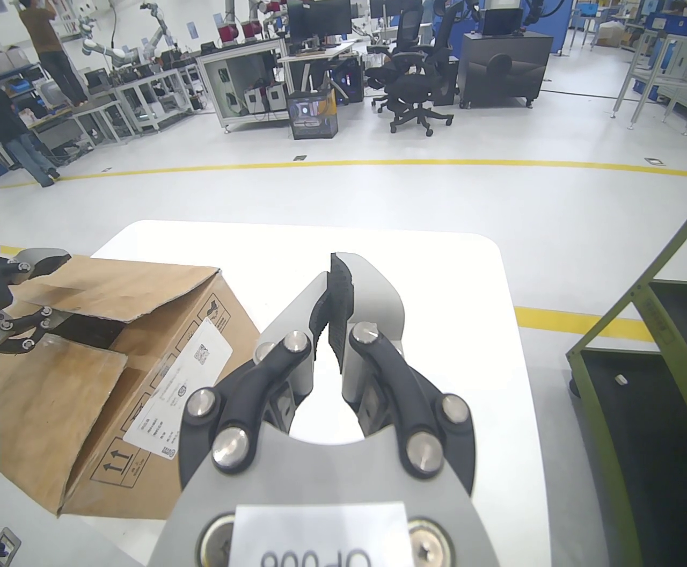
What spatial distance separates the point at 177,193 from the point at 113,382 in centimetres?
258.9

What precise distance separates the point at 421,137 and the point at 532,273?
5.910 feet

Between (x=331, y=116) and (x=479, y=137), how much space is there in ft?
4.79

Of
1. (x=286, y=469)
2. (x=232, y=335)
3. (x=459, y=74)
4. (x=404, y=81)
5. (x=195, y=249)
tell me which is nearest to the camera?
(x=286, y=469)

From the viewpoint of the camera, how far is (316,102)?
101.19 inches

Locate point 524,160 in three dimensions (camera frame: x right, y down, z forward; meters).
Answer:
(1.525, -0.900, 1.918)

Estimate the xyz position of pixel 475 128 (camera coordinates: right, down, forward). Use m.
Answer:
(1.419, -1.443, 2.429)

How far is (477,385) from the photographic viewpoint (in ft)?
1.06

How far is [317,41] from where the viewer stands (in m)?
2.76

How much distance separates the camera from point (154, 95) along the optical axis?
396.4cm

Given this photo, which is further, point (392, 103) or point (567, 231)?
point (392, 103)

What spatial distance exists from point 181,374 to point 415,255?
416 mm

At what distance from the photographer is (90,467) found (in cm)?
18.2

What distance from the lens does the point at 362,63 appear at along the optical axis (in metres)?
3.39

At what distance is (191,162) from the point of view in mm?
2805

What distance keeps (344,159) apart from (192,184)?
4.757 feet

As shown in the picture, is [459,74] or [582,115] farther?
[459,74]

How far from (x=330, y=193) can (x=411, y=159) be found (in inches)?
31.28

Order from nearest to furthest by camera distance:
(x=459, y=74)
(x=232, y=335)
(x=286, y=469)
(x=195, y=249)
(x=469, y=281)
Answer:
(x=286, y=469) → (x=232, y=335) → (x=469, y=281) → (x=195, y=249) → (x=459, y=74)

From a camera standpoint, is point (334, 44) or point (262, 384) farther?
point (334, 44)

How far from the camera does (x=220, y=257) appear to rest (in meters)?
0.58

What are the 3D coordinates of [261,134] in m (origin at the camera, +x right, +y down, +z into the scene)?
(-0.860, -1.709, 3.098)

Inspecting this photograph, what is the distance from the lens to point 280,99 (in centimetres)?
301.6
